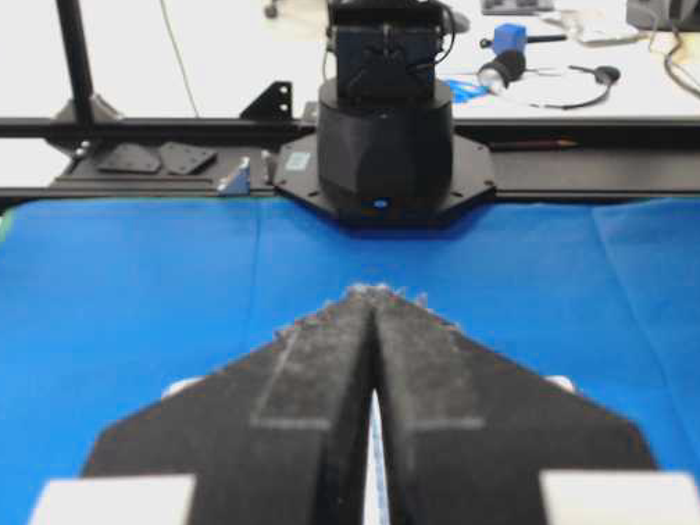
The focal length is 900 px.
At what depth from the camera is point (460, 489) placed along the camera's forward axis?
0.241 feet

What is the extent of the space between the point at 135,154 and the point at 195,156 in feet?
0.187

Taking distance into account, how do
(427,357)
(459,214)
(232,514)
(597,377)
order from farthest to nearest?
(459,214), (597,377), (427,357), (232,514)

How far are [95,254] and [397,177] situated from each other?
0.251 m

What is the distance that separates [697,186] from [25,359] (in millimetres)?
606

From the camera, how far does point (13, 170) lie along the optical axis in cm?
87.4

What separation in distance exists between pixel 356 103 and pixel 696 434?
1.197 feet

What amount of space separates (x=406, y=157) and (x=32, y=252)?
0.305 meters

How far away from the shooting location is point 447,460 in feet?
0.251

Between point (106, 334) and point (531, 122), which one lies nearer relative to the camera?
point (106, 334)

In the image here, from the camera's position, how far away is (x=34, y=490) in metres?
0.493

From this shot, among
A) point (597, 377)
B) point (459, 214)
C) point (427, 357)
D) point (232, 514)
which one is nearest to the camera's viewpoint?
point (232, 514)

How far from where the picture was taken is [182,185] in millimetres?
815

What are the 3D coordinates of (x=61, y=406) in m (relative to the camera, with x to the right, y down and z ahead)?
(-0.175, 0.088, 0.554)

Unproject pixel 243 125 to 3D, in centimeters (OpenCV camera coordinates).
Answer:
(-10.6, -13.7, 91.0)

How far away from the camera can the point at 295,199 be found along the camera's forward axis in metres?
0.783

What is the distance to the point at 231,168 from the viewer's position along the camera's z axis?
84.9 cm

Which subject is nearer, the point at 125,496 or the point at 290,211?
the point at 125,496

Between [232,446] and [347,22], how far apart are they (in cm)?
64.7

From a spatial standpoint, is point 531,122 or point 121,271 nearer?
point 121,271

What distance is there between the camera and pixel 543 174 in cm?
85.3

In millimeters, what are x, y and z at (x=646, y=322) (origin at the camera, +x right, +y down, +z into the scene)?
(212, 43, 640)

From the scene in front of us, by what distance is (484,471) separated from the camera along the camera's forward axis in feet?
0.247
